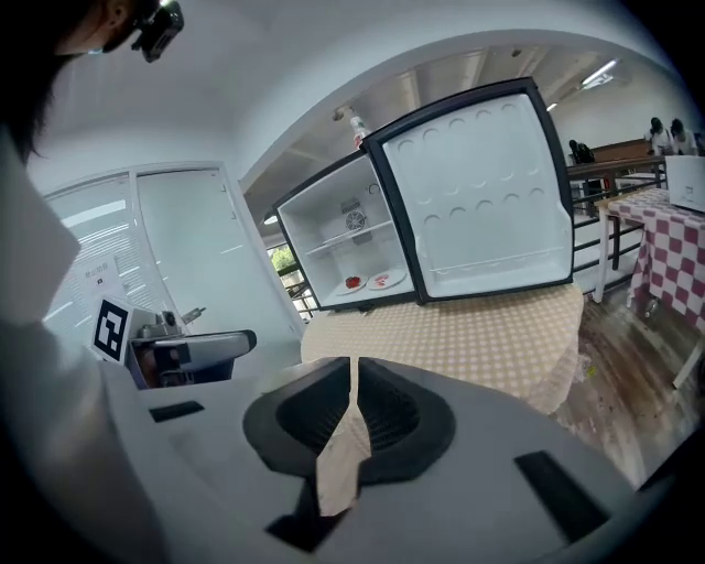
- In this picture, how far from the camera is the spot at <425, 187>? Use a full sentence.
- Looking through the camera, the spot at <425, 187> is about 32.7 cm away.
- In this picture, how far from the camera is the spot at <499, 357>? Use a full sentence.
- Looking through the camera, the spot at <499, 357> is about 22.7 cm away.
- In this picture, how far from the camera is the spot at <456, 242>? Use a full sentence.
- Looking through the camera, the spot at <456, 242> is about 34.0 cm away.
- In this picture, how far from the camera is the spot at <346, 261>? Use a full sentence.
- Looking through the camera, the spot at <346, 261> is about 79.0 cm away.
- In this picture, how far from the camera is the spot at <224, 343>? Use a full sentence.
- Looking through the camera, the spot at <224, 343> is about 12.6 cm away.
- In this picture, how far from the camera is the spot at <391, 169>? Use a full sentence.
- Looking through the camera, the spot at <391, 169> is about 34.0 cm away.
